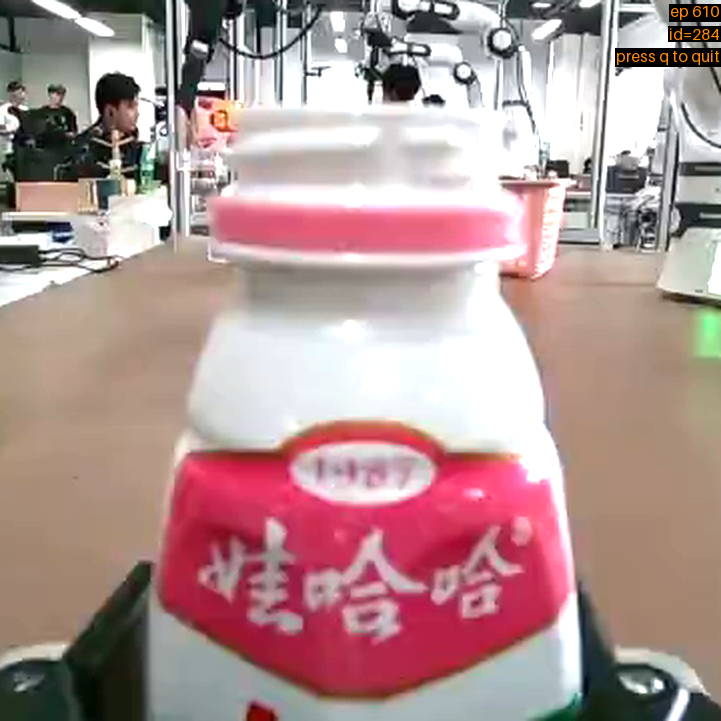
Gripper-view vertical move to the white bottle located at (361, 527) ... up
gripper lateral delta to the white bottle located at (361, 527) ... right: 5 mm
